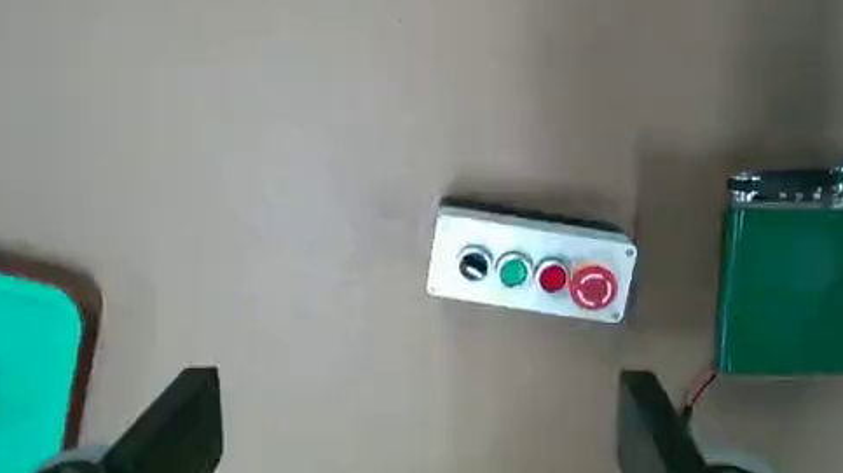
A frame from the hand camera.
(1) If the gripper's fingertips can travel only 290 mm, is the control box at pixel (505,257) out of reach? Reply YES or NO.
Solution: YES.
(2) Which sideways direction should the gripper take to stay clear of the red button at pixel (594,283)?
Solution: Left.
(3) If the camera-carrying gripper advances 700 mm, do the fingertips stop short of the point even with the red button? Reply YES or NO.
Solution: NO.
